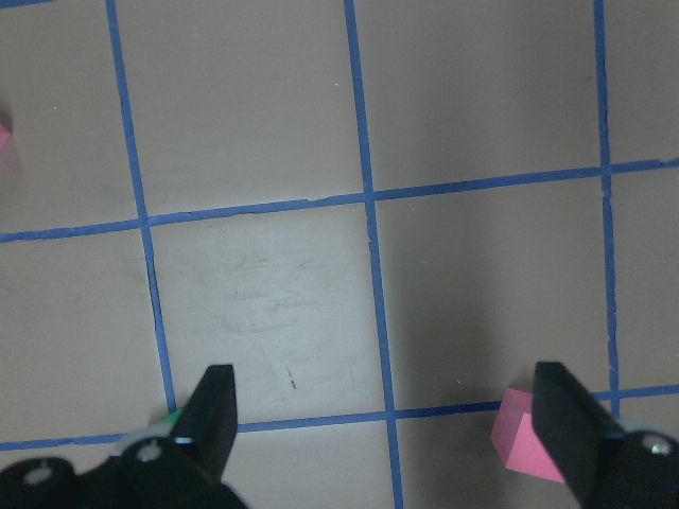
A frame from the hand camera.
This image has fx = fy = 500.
Compute the depth of the spot at pixel (x=619, y=478) in camera coordinates. Answer in inches.
3

please estimate depth for the spot at pixel (x=11, y=220)
Answer in inches.
21

Could you estimate how far the spot at pixel (x=421, y=249) is from the camera? Answer in inches.
20

Give me the range from the camera to the spot at pixel (x=424, y=393). Answer in inches.
21

Give me the depth of the spot at pixel (x=162, y=64). Answer in inches.
20

I'd like the distance from the camera to the spot at pixel (x=444, y=473). Answer in inches.
21

Depth estimate for the spot at pixel (x=442, y=18), please. Answer in inches.
19

